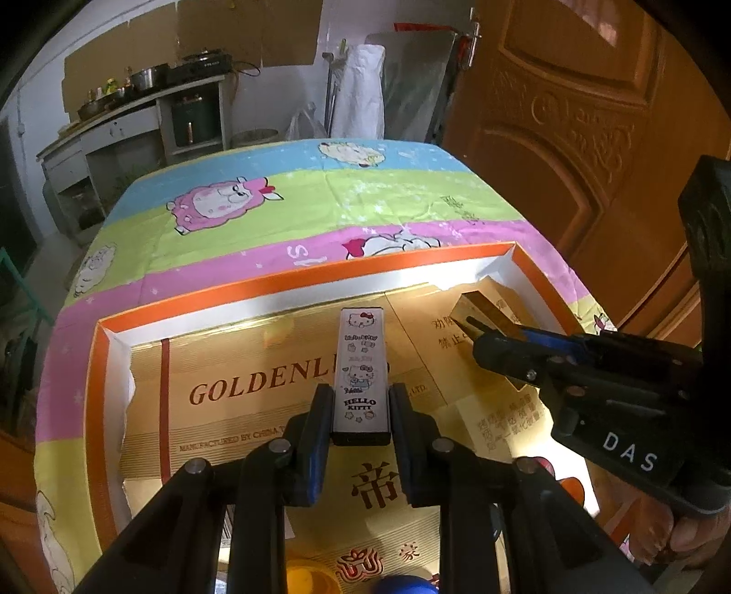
- Of the spot at pixel (263, 113) and the spot at pixel (532, 366), which one is farther from the camera? Tell me briefly.
- The spot at pixel (263, 113), I'd say.
- How far away from the viewer does the spot at pixel (396, 294) sit, in cm? Answer in a sentence.
- I'd estimate 18.7 centimeters.
- The spot at pixel (224, 355) — depth, in cm? Answer in a sentence.
- It's about 14.6 centimeters away.
- What is the distance between the camera and the spot at pixel (305, 127), in cm? Tell me briefly.
- Estimated at 93.5 centimeters.
- Estimate the camera's range to the spot at pixel (505, 431). Answer in cm. Answer in a sentence.
- I'd say 13.4 centimeters.
- What's the distance to the spot at pixel (427, 378) from the camera position, in cm? Tell me briefly.
- 15.1 centimeters, roughly.
